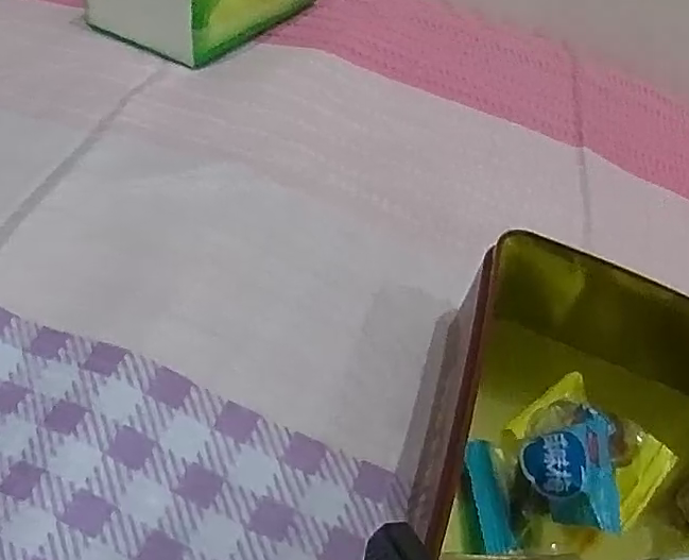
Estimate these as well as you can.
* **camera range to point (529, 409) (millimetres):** 241
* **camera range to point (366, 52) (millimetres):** 402
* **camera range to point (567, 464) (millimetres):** 194
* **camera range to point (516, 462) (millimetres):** 211
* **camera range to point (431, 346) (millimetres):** 255
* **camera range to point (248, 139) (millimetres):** 318
